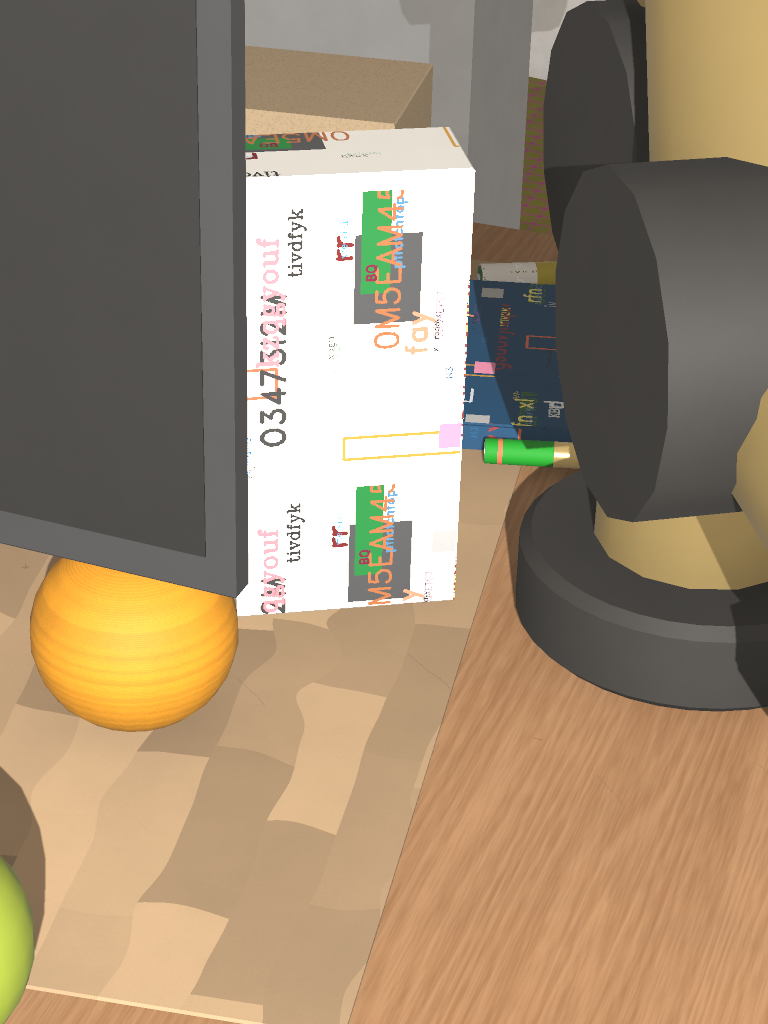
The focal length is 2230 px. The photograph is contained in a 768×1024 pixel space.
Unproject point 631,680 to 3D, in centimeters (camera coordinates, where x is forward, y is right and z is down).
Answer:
(76.6, 8.5, 5.8)

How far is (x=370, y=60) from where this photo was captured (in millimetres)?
1098

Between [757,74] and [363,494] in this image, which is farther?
[363,494]

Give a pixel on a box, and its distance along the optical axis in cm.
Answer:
(355, 366), 76.7 cm

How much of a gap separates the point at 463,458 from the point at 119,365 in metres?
0.344

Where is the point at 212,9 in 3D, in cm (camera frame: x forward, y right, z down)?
(53.2, -4.1, -12.0)

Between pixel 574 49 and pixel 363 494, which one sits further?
pixel 363 494

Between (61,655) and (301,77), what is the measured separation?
443 mm

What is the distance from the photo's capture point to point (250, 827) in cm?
70.6

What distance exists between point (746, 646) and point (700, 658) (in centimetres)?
1.6

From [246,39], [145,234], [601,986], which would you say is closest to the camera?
[145,234]

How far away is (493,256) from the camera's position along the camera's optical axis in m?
1.101

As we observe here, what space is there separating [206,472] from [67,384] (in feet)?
0.146

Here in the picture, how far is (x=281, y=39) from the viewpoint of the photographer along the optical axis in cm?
290.8

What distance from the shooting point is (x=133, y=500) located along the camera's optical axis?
609 millimetres

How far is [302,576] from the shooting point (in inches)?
31.74

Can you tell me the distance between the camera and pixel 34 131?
1.855ft

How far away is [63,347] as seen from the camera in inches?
23.38
